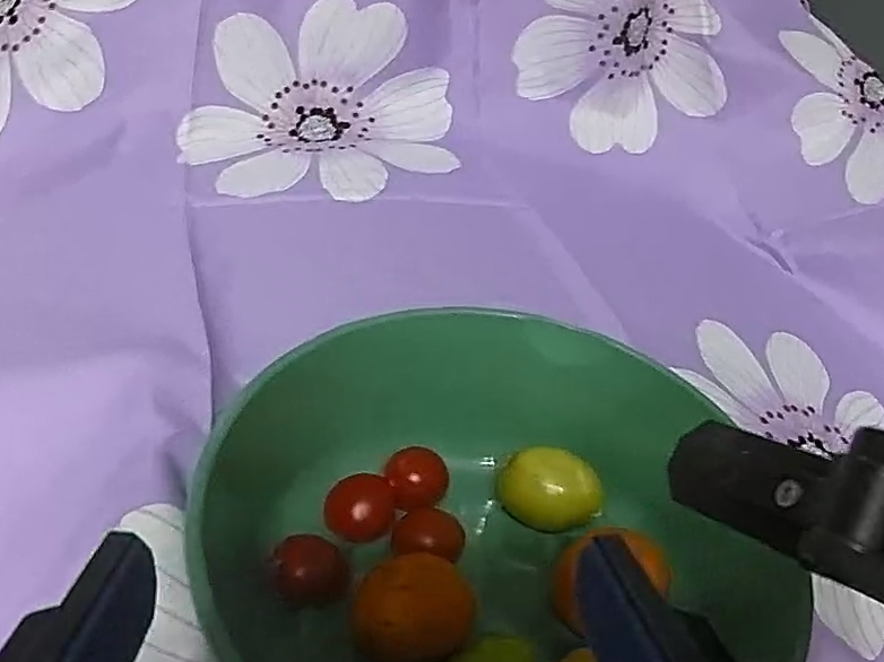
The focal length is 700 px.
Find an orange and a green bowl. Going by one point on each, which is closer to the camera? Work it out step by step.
Orange: pixel (412, 607), depth ≈ 21.8 cm
Green bowl: pixel (481, 388), depth ≈ 29.1 cm
Depths: 21.8 < 29.1
Answer: orange
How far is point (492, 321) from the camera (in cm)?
27.8
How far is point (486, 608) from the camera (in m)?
0.255
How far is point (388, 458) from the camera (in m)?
0.291
